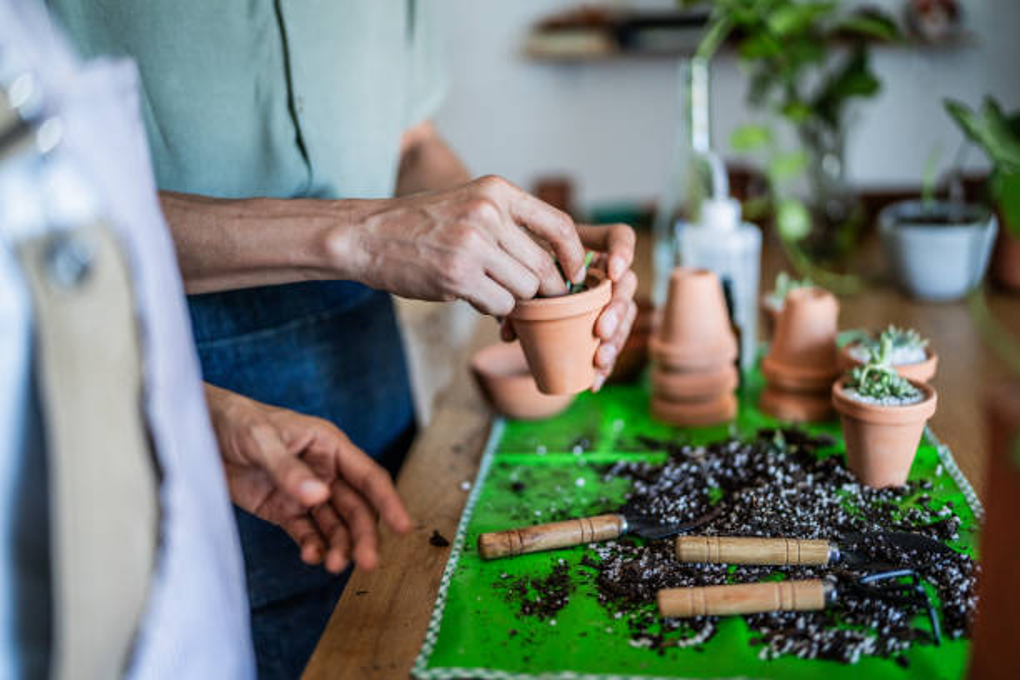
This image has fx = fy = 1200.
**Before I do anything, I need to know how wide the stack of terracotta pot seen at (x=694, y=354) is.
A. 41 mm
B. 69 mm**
B. 69 mm

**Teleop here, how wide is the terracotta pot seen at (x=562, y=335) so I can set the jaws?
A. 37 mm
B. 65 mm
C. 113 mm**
B. 65 mm

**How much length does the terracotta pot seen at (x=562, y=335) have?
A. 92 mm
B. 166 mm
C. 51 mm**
A. 92 mm

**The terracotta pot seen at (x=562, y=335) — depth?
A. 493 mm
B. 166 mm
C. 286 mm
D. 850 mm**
D. 850 mm

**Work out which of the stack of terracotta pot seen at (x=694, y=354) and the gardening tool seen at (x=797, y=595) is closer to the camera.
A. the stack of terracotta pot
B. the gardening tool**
B. the gardening tool

